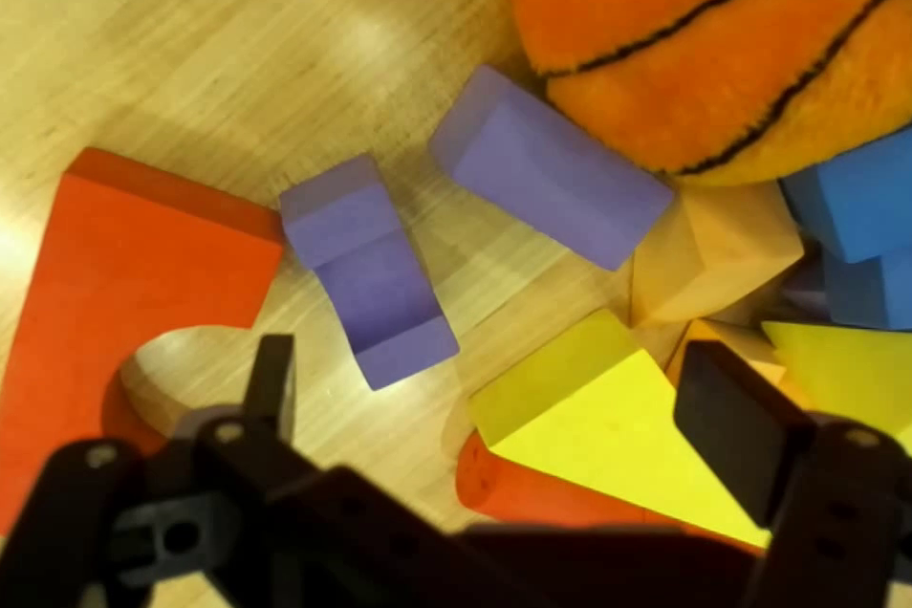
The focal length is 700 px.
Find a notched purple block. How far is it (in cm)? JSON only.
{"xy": [378, 287], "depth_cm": 26.3}
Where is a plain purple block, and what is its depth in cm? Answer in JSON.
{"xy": [545, 166], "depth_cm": 23.3}
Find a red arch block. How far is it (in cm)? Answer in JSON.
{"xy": [81, 296], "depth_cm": 23.6}
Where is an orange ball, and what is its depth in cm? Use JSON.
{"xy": [731, 56], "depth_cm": 17.1}
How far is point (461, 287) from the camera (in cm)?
29.2
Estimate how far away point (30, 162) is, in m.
0.25
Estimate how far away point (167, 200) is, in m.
0.23
